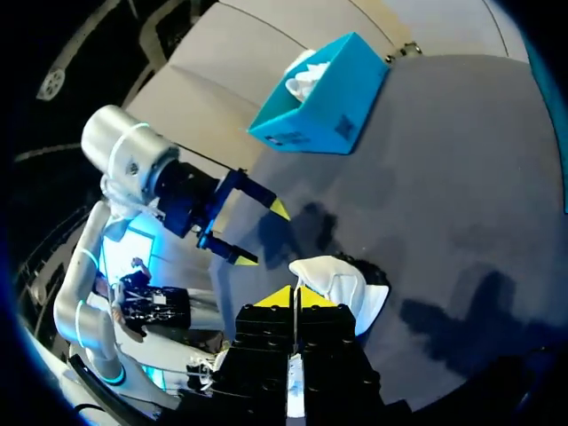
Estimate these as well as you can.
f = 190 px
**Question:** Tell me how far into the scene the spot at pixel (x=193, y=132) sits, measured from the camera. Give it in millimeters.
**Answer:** About 1262 mm from the camera.

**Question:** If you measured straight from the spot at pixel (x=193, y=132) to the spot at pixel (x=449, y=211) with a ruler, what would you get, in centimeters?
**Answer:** Close to 166.4 cm.

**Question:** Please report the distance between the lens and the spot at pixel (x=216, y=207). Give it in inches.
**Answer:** I'd say 9.4 in.

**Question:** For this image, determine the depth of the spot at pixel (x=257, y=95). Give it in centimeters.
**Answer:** I'd estimate 152.2 cm.

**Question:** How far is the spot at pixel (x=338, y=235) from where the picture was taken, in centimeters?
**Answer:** Estimated at 31.0 cm.

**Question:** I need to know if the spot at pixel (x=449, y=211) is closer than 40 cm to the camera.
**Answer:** yes

